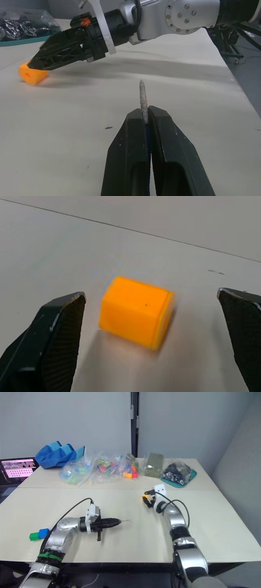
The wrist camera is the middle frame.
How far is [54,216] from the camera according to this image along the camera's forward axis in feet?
0.664

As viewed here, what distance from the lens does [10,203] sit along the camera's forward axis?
0.712 feet

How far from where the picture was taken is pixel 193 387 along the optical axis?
0.106m

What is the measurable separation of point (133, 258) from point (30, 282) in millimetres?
71

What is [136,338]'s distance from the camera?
0.364 ft

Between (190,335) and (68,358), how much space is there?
68 millimetres

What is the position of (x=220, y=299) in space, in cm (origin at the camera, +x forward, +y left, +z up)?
(11.1, -4.3, -0.2)

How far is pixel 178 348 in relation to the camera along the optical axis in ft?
0.390

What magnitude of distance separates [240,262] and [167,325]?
7.8 cm

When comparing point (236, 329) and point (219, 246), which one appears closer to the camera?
point (236, 329)

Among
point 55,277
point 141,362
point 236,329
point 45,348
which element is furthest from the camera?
point 55,277

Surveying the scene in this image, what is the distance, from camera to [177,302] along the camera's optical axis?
5.26 inches

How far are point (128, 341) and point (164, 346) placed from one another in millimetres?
18

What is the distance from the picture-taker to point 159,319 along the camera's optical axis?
0.102 meters

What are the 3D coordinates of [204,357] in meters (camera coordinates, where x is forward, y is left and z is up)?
(0.115, -0.036, -0.031)

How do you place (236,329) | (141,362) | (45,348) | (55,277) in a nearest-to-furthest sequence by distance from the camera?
(45,348)
(236,329)
(141,362)
(55,277)

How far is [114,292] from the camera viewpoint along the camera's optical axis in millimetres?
109

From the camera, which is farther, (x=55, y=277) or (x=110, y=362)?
(x=55, y=277)

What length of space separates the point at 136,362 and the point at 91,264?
7.7cm

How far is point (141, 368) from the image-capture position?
113 mm

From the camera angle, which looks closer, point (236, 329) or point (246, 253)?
point (236, 329)

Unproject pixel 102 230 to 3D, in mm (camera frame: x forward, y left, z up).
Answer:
(189, 23, 52)
